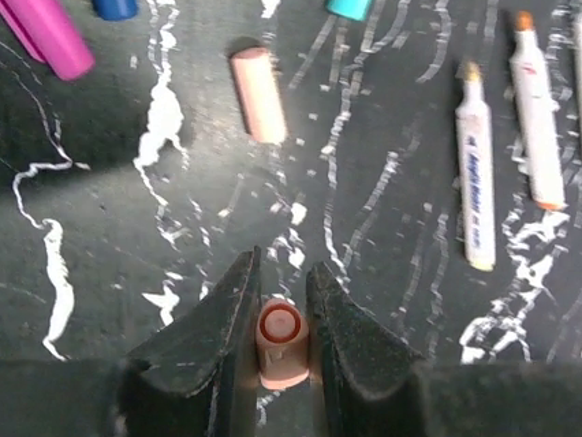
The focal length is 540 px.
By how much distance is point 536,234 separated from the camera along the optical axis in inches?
11.85

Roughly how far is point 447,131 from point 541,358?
226 millimetres

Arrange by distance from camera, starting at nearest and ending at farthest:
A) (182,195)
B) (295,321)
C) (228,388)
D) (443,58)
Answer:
(228,388) < (295,321) < (182,195) < (443,58)

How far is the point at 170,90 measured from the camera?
0.555 ft

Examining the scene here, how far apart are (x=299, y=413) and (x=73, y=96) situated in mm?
195

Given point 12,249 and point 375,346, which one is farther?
point 12,249

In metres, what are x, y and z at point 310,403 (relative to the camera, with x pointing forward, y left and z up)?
(0.278, -0.010, -0.095)

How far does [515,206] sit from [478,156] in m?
0.06

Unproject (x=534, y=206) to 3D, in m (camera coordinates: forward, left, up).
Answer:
(0.288, -0.132, 0.006)

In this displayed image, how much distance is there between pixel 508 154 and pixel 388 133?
78 mm

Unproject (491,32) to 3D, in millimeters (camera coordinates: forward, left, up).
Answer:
(218, -83, 77)

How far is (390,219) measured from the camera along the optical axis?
0.794ft

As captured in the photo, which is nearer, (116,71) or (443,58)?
(116,71)

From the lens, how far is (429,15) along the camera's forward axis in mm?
200

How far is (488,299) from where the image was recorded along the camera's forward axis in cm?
31.0

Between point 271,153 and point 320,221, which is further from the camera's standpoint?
point 320,221

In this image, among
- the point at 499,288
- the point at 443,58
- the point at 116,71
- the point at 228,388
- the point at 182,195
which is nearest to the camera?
the point at 228,388

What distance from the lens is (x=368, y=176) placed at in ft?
0.73

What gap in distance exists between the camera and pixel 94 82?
0.16m

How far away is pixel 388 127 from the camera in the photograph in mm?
217

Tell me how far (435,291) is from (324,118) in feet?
0.42

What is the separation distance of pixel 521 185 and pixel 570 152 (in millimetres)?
35

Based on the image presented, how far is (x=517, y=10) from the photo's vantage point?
21.8 cm
